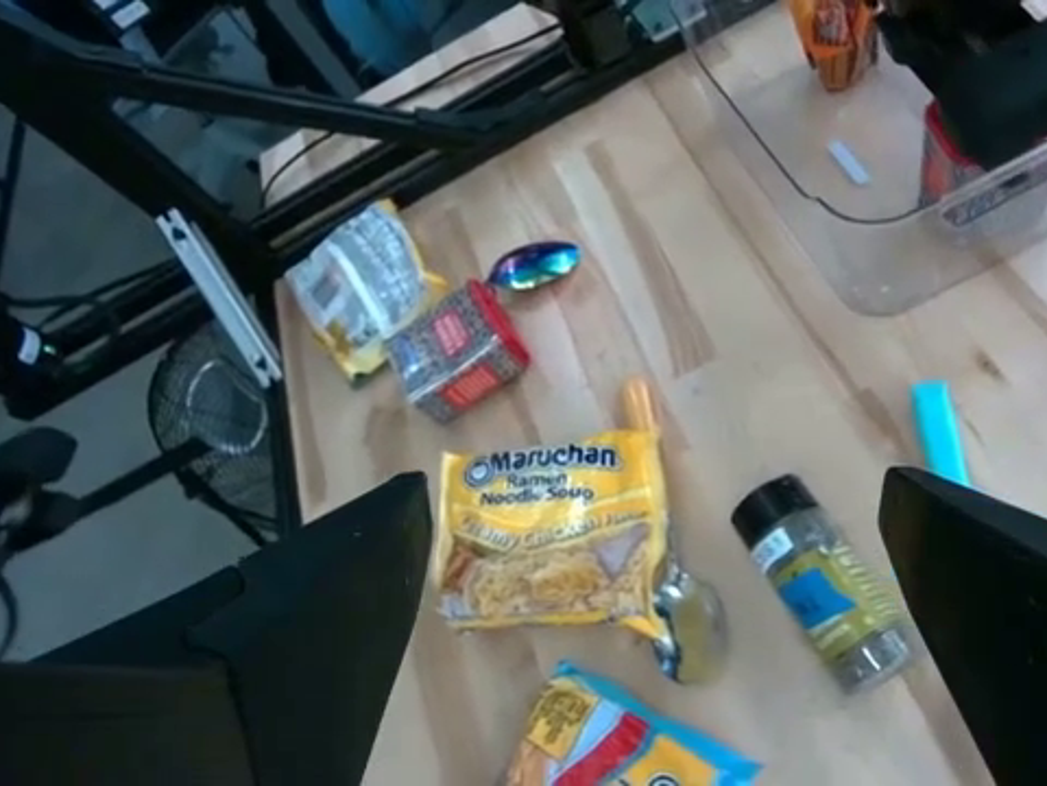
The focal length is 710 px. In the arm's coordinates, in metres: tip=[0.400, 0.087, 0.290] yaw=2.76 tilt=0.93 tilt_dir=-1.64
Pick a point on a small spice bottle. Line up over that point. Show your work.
Small spice bottle: at (845, 608)
Where the gripper would land: (850, 687)
Gap right in the image ≈ 0.004 m
Gap up in the image ≈ 0.034 m
Image right, in the arm's axes = (cos(yaw), sin(yaw)) = (cos(2.76), sin(2.76)) = (-0.928, 0.372)
Image up, in the arm's axes = (-sin(yaw), cos(yaw)) = (-0.372, -0.928)
Move = gap right × image right + gap up × image up = 0.004 × (-0.928, 0.372) + 0.034 × (-0.372, -0.928) = (-0.016, -0.030) m
New position = tip + move = (0.400, 0.087) + (-0.016, -0.030) = (0.384, 0.057) m
Length of the move = √((-0.016)² + (-0.030)²) = 0.034 m
Lined up to begin with (within 0.02 m)? 0.034 ≥ 0.02, so no
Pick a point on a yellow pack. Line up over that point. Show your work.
Yellow pack: at (555, 514)
Where the gripper would land: (850, 687)
Gap right in the image ≈ -0.146 m
Gap up in the image ≈ 0.098 m
Image right, in the arm's axes = (cos(yaw), sin(yaw)) = (cos(2.76), sin(2.76)) = (-0.928, 0.372)
Image up, in the arm's axes = (-sin(yaw), cos(yaw)) = (-0.372, -0.928)
Move = gap right × image right + gap up × image up = -0.146 × (-0.928, 0.372) + 0.098 × (-0.372, -0.928) = (0.099, -0.145) m
New position = tip + move = (0.400, 0.087) + (0.099, -0.145) = (0.499, -0.058) m
Length of the move = √(0.099² + (-0.145)²) = 0.176 m
Lined up to begin with (within 0.02 m)? 0.176 ≥ 0.02, so no
